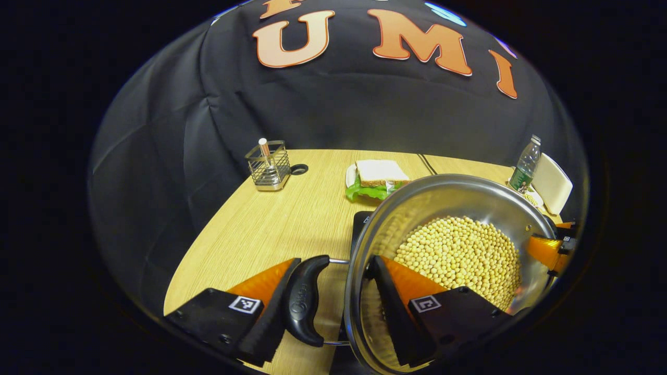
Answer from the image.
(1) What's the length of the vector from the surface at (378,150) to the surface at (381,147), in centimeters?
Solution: 1.7 cm.
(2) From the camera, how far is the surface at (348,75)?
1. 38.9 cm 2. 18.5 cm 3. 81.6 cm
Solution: 1.
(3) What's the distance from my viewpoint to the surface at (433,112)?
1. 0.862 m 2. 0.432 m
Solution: 2.
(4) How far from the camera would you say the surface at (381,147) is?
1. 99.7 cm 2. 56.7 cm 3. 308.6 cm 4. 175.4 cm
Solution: 2.
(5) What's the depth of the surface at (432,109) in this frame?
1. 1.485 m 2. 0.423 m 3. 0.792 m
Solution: 2.
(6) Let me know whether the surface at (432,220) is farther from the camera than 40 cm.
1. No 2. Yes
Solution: 1.
